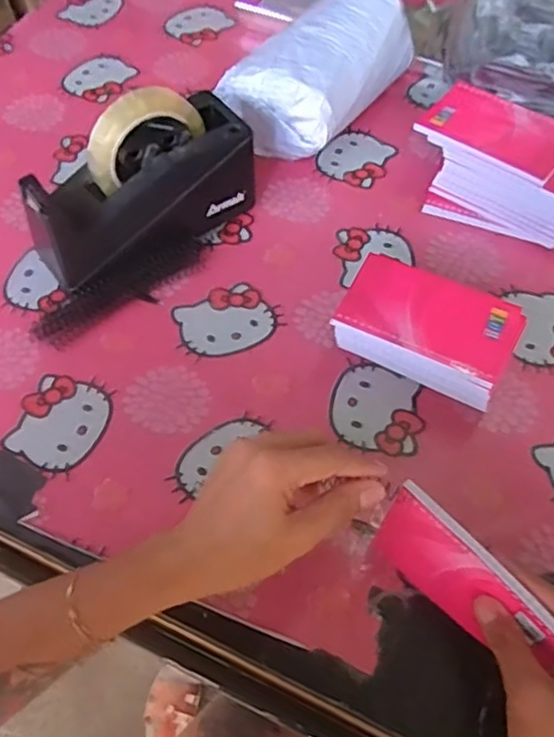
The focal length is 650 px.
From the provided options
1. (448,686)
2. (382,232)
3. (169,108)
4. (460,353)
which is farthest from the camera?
(382,232)

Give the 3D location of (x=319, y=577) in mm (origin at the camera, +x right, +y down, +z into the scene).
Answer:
(29, 146, 452)

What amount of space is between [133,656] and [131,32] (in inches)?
42.19

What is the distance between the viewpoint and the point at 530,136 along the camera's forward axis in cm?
61.2

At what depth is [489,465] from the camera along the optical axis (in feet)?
1.649

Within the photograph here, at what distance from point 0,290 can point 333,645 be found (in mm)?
417

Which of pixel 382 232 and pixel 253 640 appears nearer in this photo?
pixel 253 640

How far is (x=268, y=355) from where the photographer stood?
55.3 cm

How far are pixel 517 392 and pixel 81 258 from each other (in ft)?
1.251

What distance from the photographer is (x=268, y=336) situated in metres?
0.566

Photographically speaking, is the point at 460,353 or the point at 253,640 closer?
the point at 253,640

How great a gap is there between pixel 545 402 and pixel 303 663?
28.3 centimetres

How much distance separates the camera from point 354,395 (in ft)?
1.753

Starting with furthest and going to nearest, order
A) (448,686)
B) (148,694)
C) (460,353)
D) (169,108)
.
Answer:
1. (148,694)
2. (169,108)
3. (460,353)
4. (448,686)

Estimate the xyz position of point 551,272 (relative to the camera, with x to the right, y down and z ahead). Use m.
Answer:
(0.253, -0.088, 0.608)

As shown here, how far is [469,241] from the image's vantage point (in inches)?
24.88

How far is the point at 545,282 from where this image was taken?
1.972 feet

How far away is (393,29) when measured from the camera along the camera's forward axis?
674 millimetres

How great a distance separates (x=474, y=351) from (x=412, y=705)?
0.252 metres

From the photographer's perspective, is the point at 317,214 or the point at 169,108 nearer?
the point at 169,108

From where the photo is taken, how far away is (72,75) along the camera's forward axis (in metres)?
0.776

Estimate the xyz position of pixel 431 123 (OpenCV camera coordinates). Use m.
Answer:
(0.145, -0.229, 0.620)

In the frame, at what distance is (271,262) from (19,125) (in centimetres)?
34.4
